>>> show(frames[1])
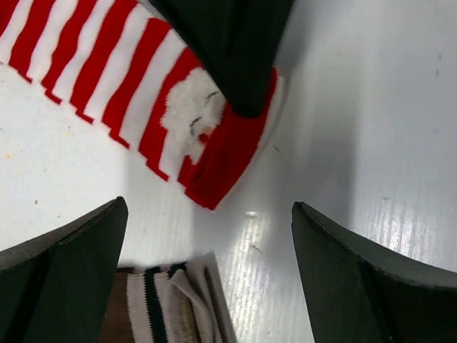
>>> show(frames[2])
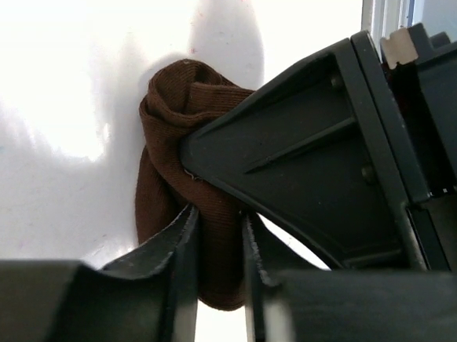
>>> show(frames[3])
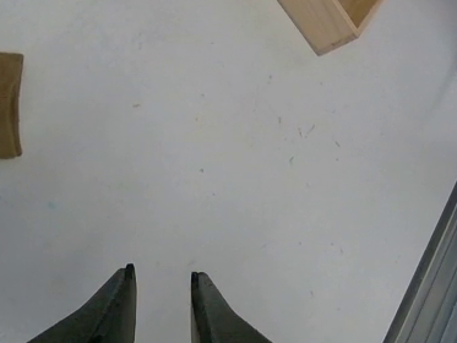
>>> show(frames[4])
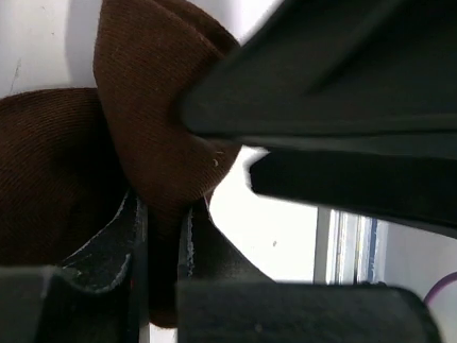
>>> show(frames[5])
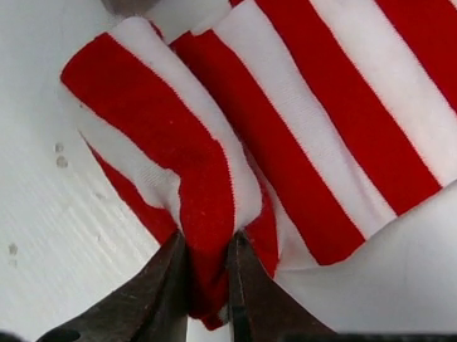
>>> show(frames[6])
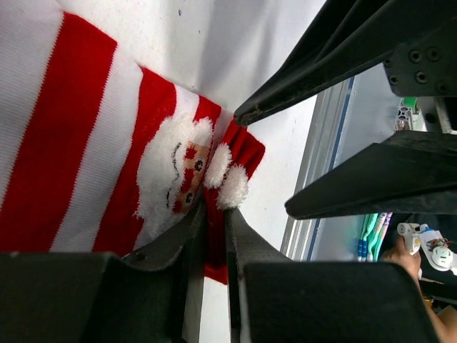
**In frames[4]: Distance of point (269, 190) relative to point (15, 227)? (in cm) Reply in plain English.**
Approximately 8.2 cm.

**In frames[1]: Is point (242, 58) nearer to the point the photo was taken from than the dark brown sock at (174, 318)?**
Yes.

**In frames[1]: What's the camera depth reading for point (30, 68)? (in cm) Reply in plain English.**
Its depth is about 23.3 cm.

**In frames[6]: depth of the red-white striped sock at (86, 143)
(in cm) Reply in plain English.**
I'd estimate 8.7 cm.

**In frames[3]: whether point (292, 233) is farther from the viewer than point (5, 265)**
Yes.

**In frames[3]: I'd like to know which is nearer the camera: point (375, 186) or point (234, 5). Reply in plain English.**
It looks like point (234, 5) is nearer.

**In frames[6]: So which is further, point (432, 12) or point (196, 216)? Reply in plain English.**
That's point (196, 216).

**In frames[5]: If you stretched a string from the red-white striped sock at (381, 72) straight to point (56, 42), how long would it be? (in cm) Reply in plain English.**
Approximately 11.3 cm.

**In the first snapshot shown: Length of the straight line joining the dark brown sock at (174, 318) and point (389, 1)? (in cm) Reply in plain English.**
Best guess: 20.7 cm.

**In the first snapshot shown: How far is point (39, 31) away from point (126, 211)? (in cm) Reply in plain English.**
approx 17.0 cm

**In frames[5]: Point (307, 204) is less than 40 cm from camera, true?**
Yes.

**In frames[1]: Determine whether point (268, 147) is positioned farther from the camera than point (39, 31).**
No.

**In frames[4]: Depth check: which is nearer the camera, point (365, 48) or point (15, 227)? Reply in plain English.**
Point (365, 48), I think.

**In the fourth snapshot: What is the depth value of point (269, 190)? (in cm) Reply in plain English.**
Maybe 14.7 cm.

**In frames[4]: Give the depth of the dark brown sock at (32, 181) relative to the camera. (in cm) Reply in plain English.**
Depth: 11.4 cm.

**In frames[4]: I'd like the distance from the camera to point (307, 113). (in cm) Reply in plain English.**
It's roughly 9.4 cm from the lens.

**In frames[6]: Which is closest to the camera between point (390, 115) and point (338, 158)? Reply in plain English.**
Point (338, 158).

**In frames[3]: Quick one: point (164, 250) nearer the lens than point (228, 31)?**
Yes.

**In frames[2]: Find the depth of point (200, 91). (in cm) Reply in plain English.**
That's 13.5 cm.

